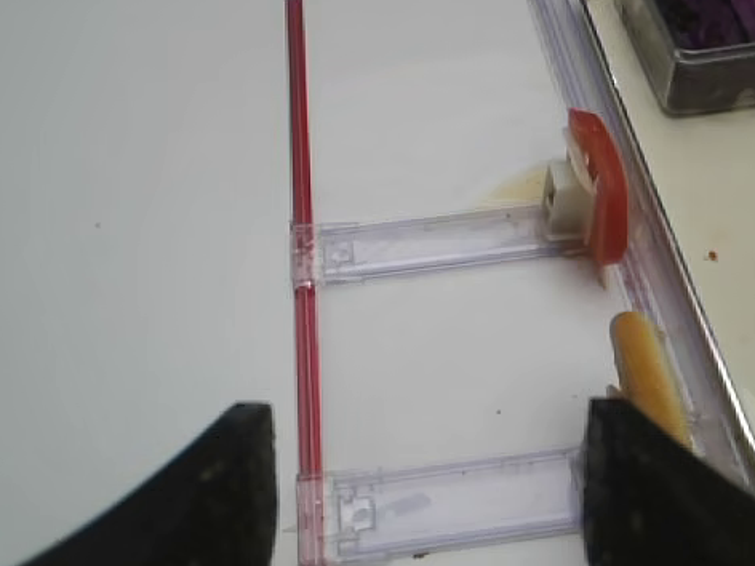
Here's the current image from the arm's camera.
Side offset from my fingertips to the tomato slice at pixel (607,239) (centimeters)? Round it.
9 right
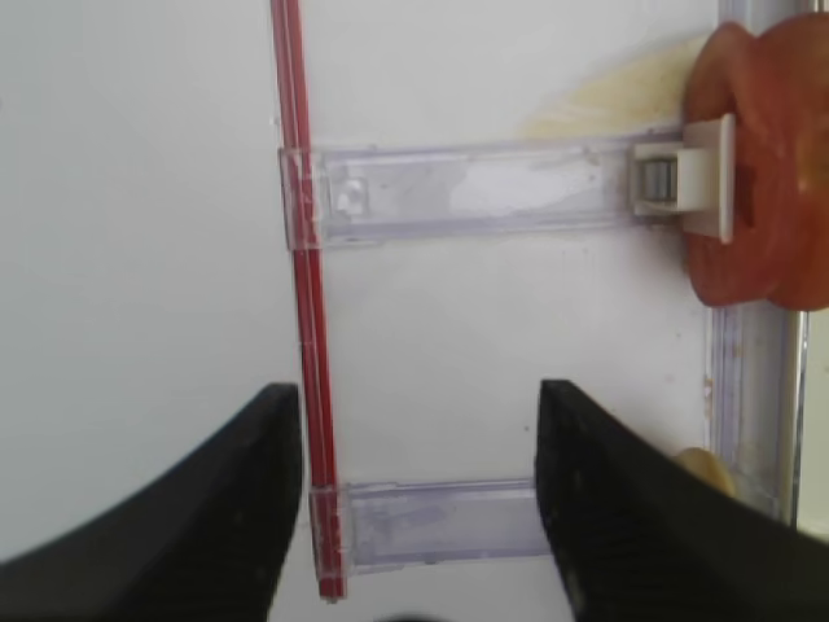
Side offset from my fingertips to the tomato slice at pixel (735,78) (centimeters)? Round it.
10 right
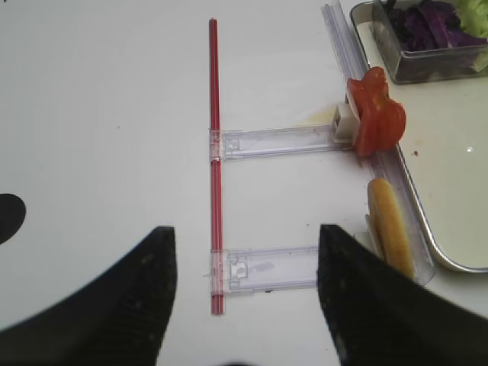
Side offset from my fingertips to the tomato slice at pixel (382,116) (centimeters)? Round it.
13 right
